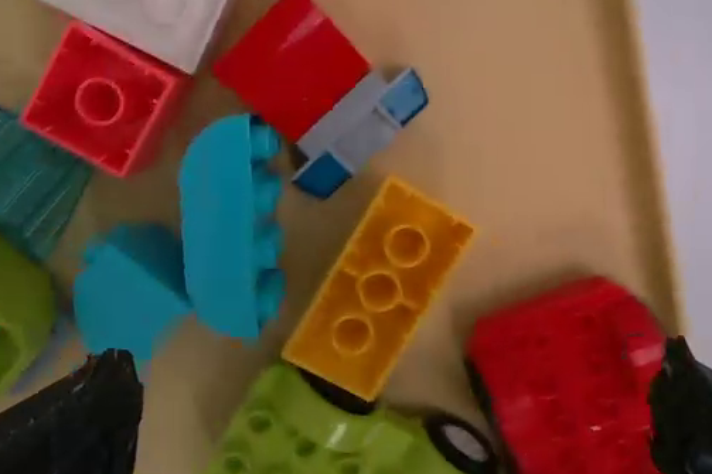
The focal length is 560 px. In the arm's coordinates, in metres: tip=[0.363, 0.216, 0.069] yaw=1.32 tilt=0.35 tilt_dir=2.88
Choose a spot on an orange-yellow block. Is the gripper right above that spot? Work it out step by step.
Orange-yellow block: at (401, 252)
Going straight down, the gripper lands at: (391, 274)
Gap right in the picture ≈ 0.003 m
Gap up in the picture ≈ 0.006 m
Picture right, in the arm's axes = (cos(yaw), sin(yaw)) = (cos(1.32), sin(1.32)) = (0.248, 0.969)
Picture up, in the arm's axes = (-sin(yaw), cos(yaw)) = (-0.969, 0.248)
Move = gap right × picture right + gap up × picture up = 0.003 × (0.248, 0.969) + 0.006 × (-0.969, 0.248) = (-0.005, 0.004) m
New position = tip + move = (0.363, 0.216) + (-0.005, 0.004) = (0.358, 0.220) m
Length of the move = √((-0.005)² + 0.004²) = 0.006 m
Lined up (within 0.02 m)? 0.006 < 0.02, so yes
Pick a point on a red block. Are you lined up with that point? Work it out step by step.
Red block: at (105, 101)
Going straight down, the gripper lands at: (391, 274)
Gap right in the picture ≈ -0.079 m
Gap up in the picture ≈ 0.051 m
Picture right, in the arm's axes = (cos(yaw), sin(yaw)) = (cos(1.32), sin(1.32)) = (0.248, 0.969)
Picture up, in the arm's axes = (-sin(yaw), cos(yaw)) = (-0.969, 0.248)
Move = gap right × picture right + gap up × picture up = -0.079 × (0.248, 0.969) + 0.051 × (-0.969, 0.248) = (-0.069, -0.064) m
New position = tip + move = (0.363, 0.216) + (-0.069, -0.064) = (0.294, 0.152) m
Length of the move = √((-0.069)² + (-0.064)²) = 0.094 m
Lined up (within 0.02 m)? 0.094 ≥ 0.02, so no
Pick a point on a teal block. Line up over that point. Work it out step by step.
Teal block: at (228, 184)
Going straight down, the gripper lands at: (391, 274)
Gap right in the picture ≈ -0.044 m
Gap up in the picture ≈ 0.028 m
Picture right, in the arm's axes = (cos(yaw), sin(yaw)) = (cos(1.32), sin(1.32)) = (0.248, 0.969)
Picture up, in the arm's axes = (-sin(yaw), cos(yaw)) = (-0.969, 0.248)
Move = gap right × picture right + gap up × picture up = -0.044 × (0.248, 0.969) + 0.028 × (-0.969, 0.248) = (-0.038, -0.036) m
New position = tip + move = (0.363, 0.216) + (-0.038, -0.036) = (0.325, 0.180) m
Length of the move = √((-0.038)² + (-0.036)²) = 0.052 m
Lined up to begin with (within 0.02 m)? 0.052 ≥ 0.02, so no
